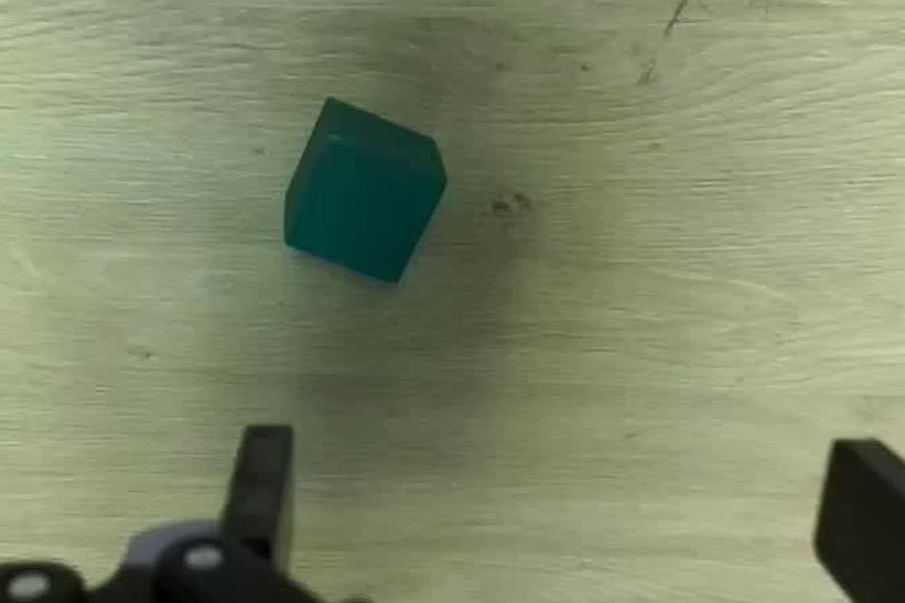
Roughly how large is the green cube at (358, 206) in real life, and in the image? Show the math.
Actual size ≈ 6.3 cm
Opposite edges: (335, 263), (393, 123)
Size in the image = √((393 − 335)² + (263 − 123)²) = 152 px
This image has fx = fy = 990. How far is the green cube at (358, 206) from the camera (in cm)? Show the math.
Depth = focal length × actual size ÷ size in the image = 990 × 6.3 ÷ 152 = 41.0 cm
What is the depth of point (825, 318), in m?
0.48
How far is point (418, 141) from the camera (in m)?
0.41
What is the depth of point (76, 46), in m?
0.40
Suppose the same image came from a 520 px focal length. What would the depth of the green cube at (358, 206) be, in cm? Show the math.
Depth = focal length × actual size ÷ size in the image = 520 × 6.3 ÷ 152 = 21.6 cm
